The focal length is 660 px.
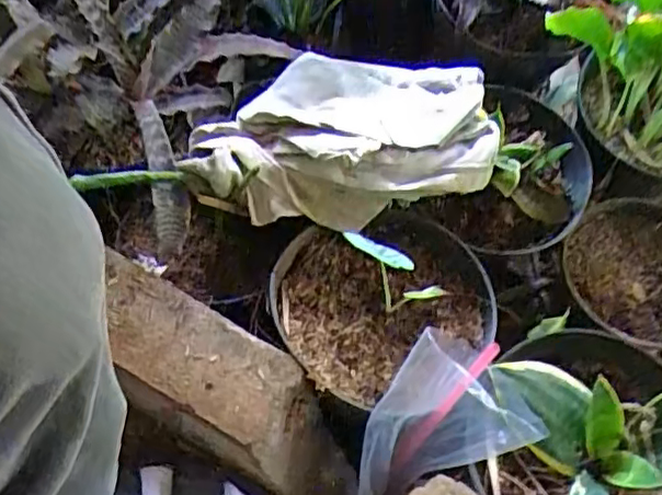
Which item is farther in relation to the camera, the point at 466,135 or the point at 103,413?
the point at 466,135

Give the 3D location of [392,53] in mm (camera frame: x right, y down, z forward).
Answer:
(53, -165, 564)

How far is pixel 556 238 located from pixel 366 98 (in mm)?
219

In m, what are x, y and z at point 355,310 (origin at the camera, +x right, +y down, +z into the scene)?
(0.021, 0.054, 0.569)

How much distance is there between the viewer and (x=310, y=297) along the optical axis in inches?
22.18

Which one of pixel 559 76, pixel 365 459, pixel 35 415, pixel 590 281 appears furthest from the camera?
pixel 559 76

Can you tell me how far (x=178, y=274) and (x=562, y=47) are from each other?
412mm

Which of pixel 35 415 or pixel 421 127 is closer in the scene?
pixel 35 415

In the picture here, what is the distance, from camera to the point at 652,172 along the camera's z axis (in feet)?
2.068

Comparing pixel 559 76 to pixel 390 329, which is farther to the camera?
pixel 559 76

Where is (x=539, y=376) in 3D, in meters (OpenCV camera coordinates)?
(0.156, 0.096, 0.495)

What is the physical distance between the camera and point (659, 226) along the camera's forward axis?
62.4 centimetres

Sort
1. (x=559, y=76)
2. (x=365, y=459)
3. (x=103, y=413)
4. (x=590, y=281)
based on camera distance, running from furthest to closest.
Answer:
(x=559, y=76), (x=590, y=281), (x=365, y=459), (x=103, y=413)

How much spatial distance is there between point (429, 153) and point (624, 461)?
28.0 cm

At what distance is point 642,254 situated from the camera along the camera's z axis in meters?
0.624

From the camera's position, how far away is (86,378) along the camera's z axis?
23.6 cm

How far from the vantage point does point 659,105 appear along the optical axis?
25.16 inches

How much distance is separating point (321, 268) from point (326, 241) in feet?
0.083

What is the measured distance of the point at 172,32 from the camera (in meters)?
0.615

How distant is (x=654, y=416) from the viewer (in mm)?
488

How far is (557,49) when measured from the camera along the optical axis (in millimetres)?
629

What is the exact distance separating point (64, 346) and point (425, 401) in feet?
1.098

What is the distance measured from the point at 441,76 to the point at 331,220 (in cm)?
15.8
